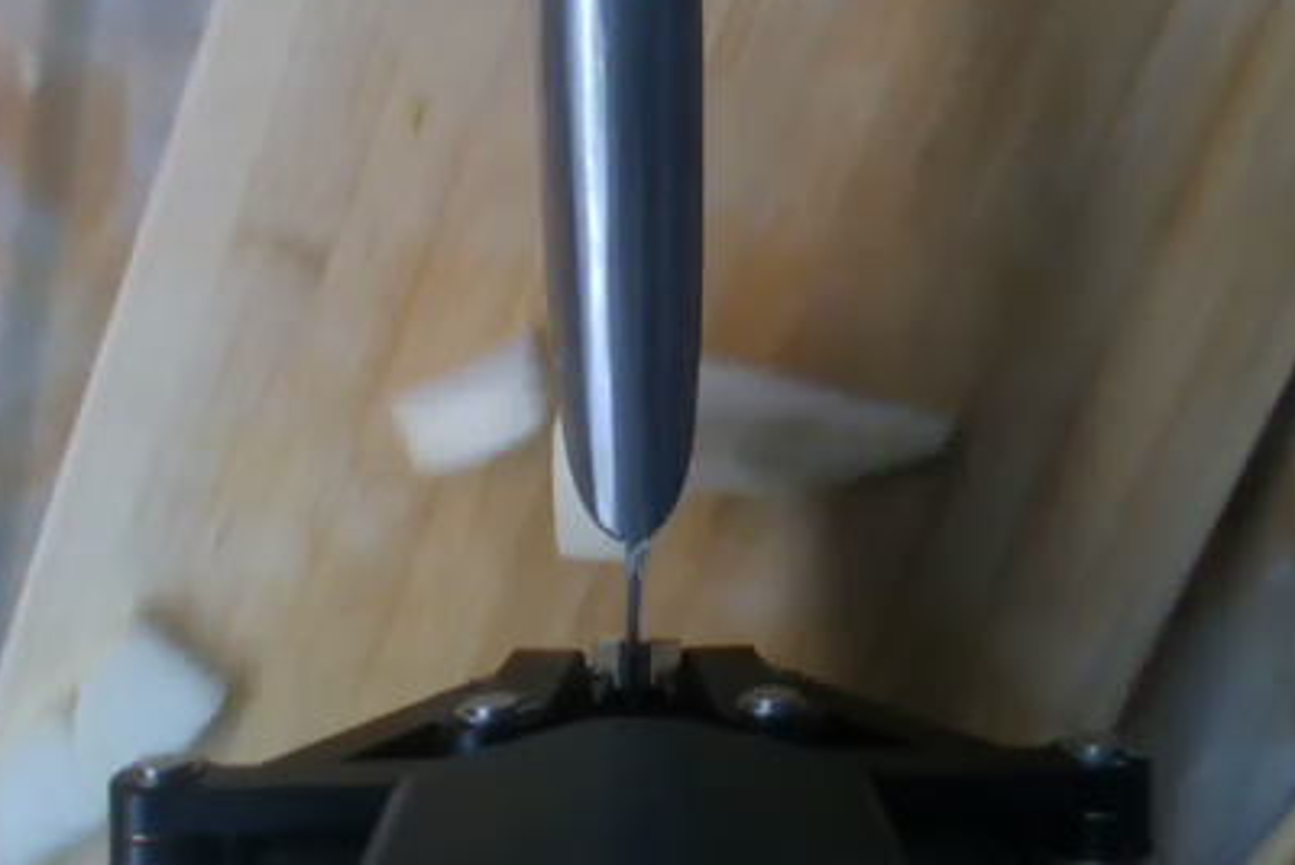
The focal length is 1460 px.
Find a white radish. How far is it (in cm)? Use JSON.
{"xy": [467, 416], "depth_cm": 29.3}
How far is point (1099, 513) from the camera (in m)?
0.314
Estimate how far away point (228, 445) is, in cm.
31.2
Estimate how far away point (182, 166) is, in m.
0.300
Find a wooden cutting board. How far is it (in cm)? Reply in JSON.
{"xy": [1073, 89], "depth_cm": 29.7}
